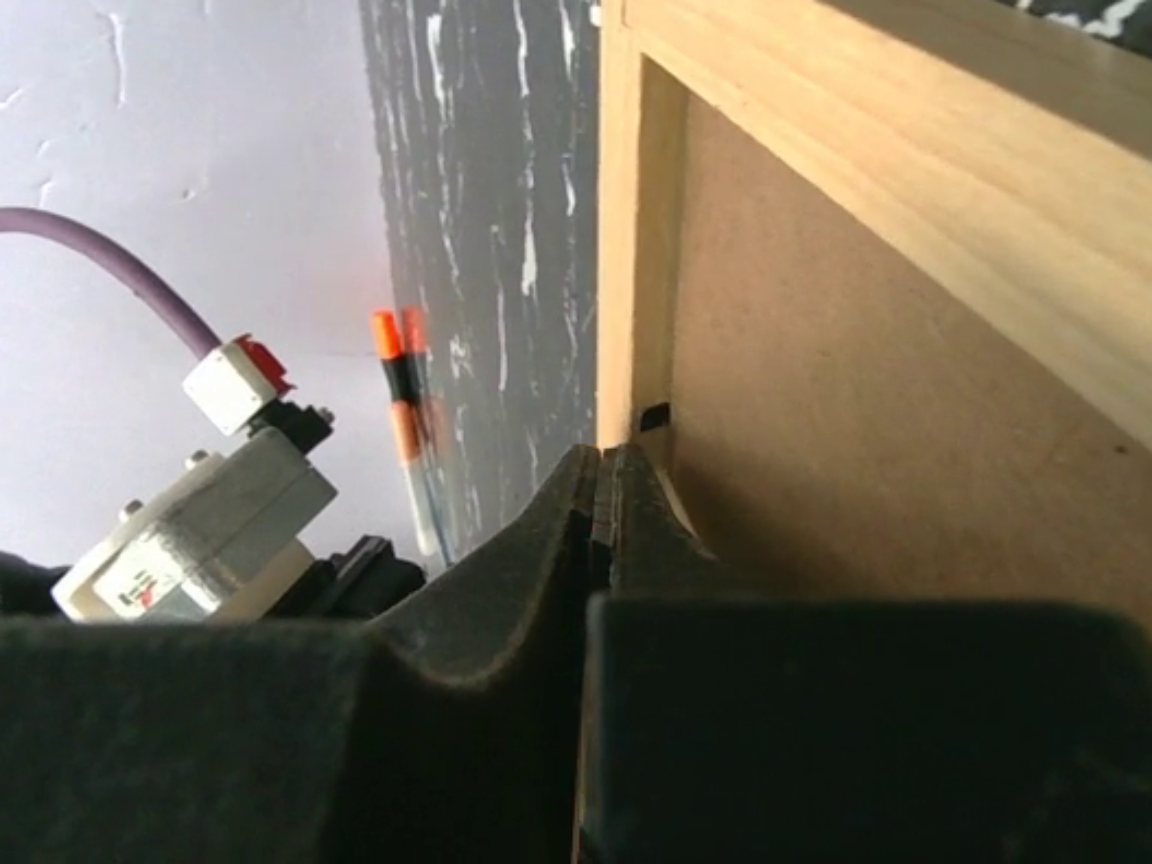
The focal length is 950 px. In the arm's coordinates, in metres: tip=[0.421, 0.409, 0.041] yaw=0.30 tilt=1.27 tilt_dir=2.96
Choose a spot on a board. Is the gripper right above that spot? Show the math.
Board: at (857, 383)
Spot straight below the gripper: (650, 451)
Error right in the picture ≈ 0.048 m
Error up in the picture ≈ 0.032 m
Picture right, in the arm's axes = (cos(yaw), sin(yaw)) = (cos(0.30), sin(0.30)) = (0.955, 0.296)
Picture up, in the arm's axes = (-sin(yaw), cos(yaw)) = (-0.296, 0.955)
Move = error right × picture right + error up × picture up = 0.048 × (0.955, 0.296) + 0.032 × (-0.296, 0.955) = (0.036, 0.045) m
New position = tip + move = (0.421, 0.409) + (0.036, 0.045) = (0.457, 0.454) m
Distance to move = √(0.036² + 0.045²) = 0.058 m
Lined up (within 0.02 m)? 0.058 ≥ 0.02, so no
